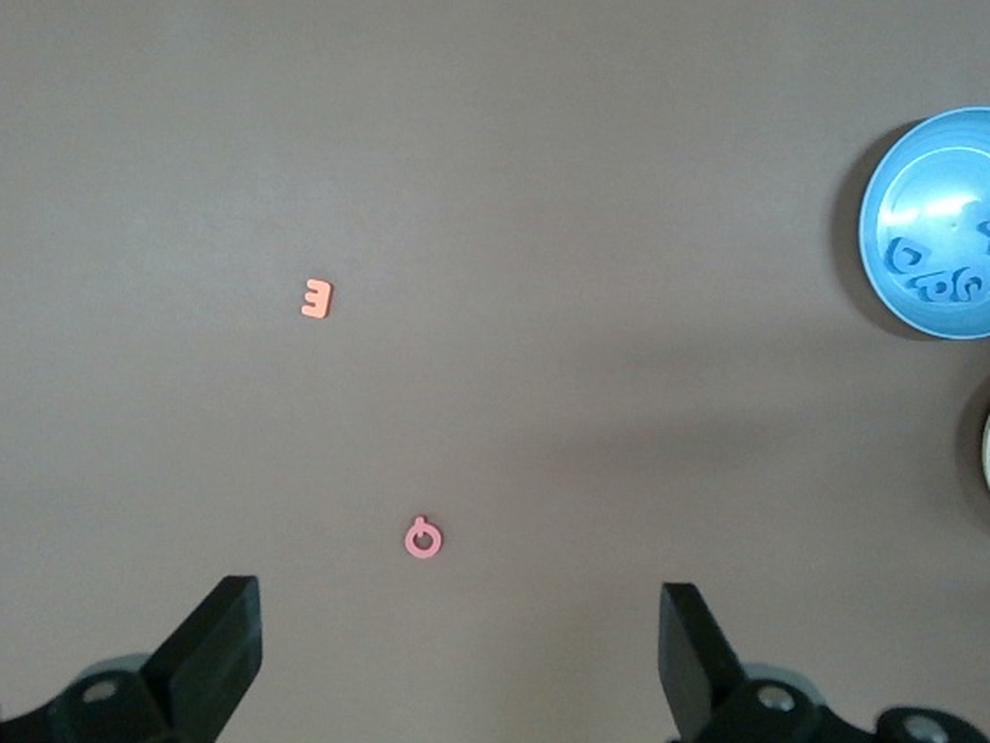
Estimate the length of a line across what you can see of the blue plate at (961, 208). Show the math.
Real size ≈ 19.7 cm
Edges: (959, 109), (959, 338)
Size in pixels = 338 - 109 = 229 px
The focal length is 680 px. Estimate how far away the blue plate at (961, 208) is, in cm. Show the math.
Depth = focal length × real size / size in pixels = 680 × 19.7 / 229 = 58.5 cm
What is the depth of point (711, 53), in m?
0.588
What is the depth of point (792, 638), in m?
0.647
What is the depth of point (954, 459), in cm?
63.3
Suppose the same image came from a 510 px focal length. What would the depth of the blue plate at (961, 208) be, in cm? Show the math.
Depth = focal length × real size / size in pixels = 510 × 19.7 / 229 = 43.9 cm
